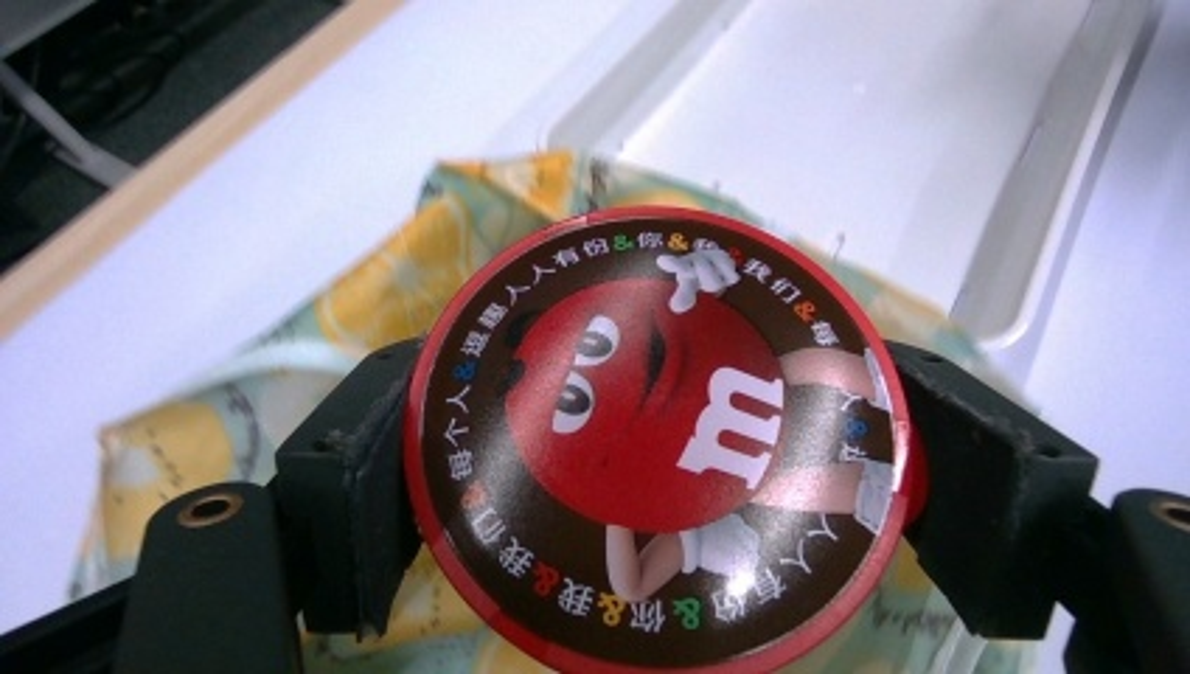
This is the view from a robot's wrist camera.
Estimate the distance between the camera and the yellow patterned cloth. 174 mm
